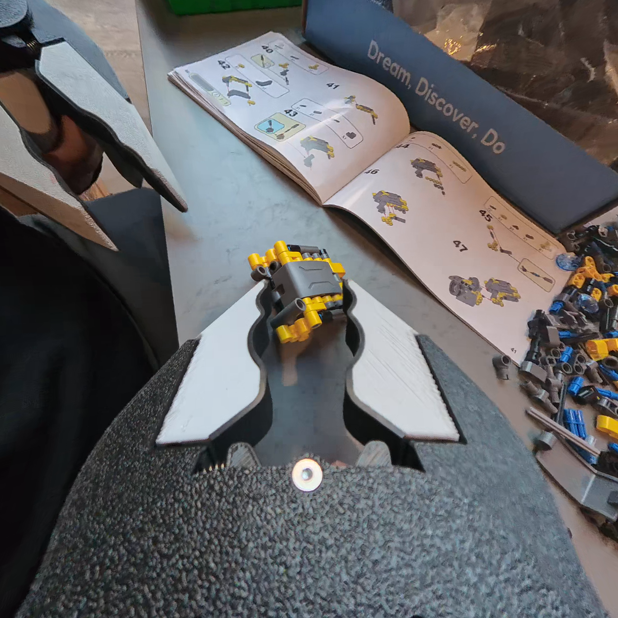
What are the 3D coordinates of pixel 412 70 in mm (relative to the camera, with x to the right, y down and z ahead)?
(88, -203, 220)

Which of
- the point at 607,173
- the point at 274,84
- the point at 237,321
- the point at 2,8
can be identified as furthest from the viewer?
the point at 274,84

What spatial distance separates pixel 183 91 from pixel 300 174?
139mm

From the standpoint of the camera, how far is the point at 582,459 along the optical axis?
0.512ft

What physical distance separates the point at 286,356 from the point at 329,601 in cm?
12.3

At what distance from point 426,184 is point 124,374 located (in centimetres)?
27.4

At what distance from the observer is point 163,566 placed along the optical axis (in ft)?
0.13

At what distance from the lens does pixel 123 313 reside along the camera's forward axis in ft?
0.72

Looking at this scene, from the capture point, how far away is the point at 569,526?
0.14 metres

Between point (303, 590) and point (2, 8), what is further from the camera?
point (2, 8)

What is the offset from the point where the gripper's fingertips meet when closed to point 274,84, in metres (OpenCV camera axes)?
(-0.031, -0.192, 0.086)

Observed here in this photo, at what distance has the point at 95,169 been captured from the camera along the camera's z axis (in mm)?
200

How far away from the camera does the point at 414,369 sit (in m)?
0.08

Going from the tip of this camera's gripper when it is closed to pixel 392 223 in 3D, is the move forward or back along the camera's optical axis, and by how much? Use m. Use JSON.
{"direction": "forward", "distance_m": 0.035}

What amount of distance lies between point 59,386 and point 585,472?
0.32 metres

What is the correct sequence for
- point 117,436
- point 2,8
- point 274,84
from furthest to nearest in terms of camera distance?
1. point 274,84
2. point 2,8
3. point 117,436

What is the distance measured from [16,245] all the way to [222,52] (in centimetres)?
24.5

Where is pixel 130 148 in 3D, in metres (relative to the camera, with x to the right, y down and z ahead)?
(-0.101, -0.090, 0.146)

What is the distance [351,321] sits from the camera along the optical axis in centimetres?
10.4

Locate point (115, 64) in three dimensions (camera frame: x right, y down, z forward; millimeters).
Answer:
(-899, -1132, 1202)

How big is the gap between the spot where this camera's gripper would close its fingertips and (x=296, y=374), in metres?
0.05

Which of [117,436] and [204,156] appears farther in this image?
[204,156]

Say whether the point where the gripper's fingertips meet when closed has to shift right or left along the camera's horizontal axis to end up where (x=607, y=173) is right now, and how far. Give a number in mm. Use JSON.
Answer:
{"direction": "right", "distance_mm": 205}

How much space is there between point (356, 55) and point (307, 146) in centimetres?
13.0

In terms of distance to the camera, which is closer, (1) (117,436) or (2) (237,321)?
(1) (117,436)

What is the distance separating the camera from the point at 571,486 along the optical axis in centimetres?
15.1

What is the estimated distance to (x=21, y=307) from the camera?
0.487 ft
